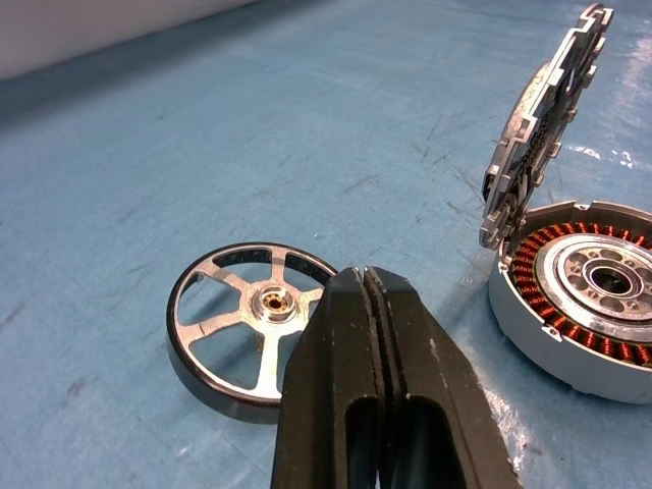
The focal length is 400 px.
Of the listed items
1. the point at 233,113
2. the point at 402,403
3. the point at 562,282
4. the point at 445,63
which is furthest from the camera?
the point at 445,63

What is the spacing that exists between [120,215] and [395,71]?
29.7 cm

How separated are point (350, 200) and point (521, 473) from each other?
17.2cm

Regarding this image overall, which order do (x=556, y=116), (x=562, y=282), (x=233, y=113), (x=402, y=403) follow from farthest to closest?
(x=233, y=113), (x=562, y=282), (x=556, y=116), (x=402, y=403)

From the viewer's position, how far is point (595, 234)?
190mm

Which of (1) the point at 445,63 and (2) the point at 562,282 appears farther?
(1) the point at 445,63

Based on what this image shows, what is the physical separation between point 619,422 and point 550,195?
0.15 m

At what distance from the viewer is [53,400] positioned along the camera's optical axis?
0.17m

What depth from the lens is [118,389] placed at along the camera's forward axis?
175 millimetres

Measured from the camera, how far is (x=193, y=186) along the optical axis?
0.28 metres

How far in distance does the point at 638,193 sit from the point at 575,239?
0.367 feet

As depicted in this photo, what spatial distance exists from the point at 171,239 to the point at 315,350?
0.635 ft

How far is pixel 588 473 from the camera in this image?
145 mm

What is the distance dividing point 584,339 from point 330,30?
47.9 centimetres

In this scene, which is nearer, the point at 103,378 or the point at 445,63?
the point at 103,378

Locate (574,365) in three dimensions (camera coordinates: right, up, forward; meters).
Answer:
(0.098, -0.046, 0.156)

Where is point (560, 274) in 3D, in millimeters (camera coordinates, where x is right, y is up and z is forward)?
(104, -11, 175)

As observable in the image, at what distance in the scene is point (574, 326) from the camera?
158mm

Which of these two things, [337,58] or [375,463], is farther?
[337,58]

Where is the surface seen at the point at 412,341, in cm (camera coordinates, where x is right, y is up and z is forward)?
(1.5, -1.6, 7.1)

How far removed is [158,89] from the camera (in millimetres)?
401

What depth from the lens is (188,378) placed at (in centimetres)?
14.9

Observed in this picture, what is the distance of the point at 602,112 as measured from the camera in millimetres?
333
